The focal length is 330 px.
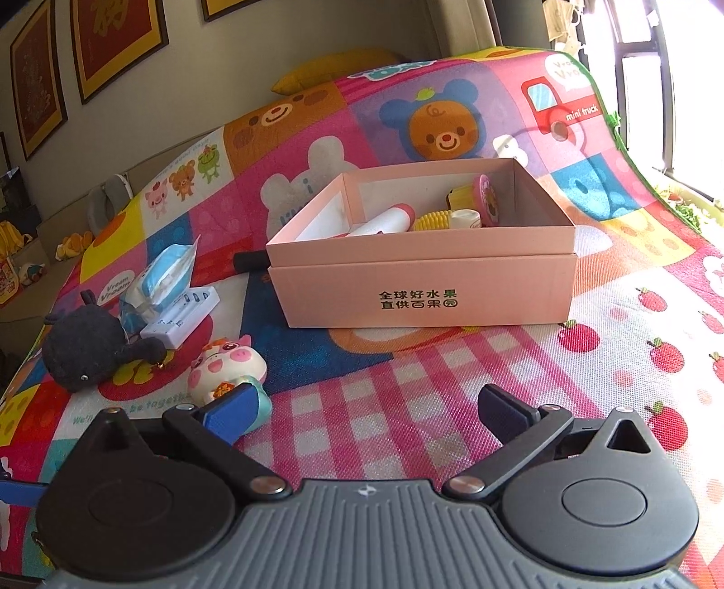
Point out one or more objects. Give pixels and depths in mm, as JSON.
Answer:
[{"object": "box", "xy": [421, 295], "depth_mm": 204}]

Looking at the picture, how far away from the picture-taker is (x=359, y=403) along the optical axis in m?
0.18

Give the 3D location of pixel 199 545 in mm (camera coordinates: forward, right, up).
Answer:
(37, -26, -37)

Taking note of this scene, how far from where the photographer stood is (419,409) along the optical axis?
0.17 meters

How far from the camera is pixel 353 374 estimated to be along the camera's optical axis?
199 millimetres

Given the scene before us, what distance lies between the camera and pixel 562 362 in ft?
0.56

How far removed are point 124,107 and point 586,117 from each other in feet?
5.83

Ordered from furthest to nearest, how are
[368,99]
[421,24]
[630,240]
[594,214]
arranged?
1. [421,24]
2. [368,99]
3. [594,214]
4. [630,240]

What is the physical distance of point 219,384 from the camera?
16.8cm

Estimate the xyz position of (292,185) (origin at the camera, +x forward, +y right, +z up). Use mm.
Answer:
(418, -96, 157)

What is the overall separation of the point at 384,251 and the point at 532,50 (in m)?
0.46

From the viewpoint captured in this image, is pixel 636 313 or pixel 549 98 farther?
pixel 549 98

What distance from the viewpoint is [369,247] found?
0.20m

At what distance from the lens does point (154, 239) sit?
1.514 ft

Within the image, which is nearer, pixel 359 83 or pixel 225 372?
pixel 225 372

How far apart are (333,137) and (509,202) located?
231 mm

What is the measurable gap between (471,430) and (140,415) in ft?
0.72

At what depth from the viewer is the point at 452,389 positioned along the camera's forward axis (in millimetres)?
173
